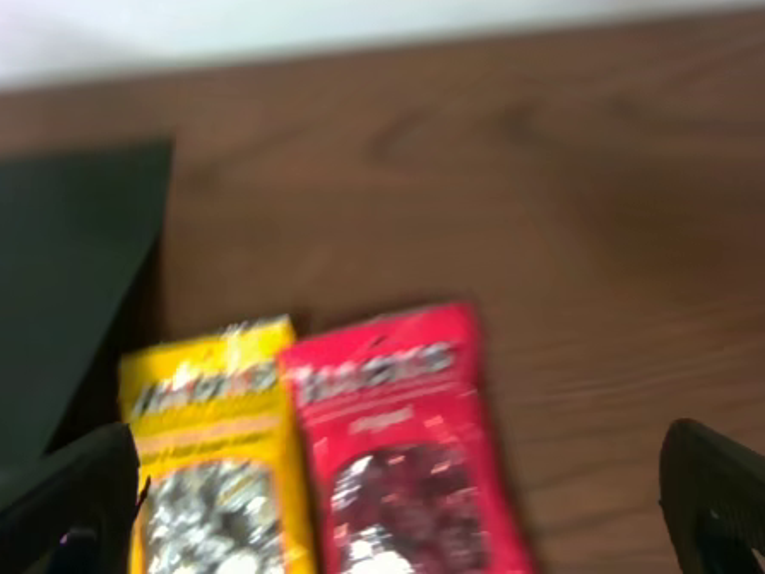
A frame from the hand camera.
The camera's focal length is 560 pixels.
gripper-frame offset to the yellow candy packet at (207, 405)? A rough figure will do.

109 mm left, 141 mm down and 190 mm forward

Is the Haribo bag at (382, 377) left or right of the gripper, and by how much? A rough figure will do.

6 mm left

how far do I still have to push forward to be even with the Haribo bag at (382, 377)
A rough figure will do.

187 mm

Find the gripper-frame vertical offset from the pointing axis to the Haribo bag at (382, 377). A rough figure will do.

118 mm down

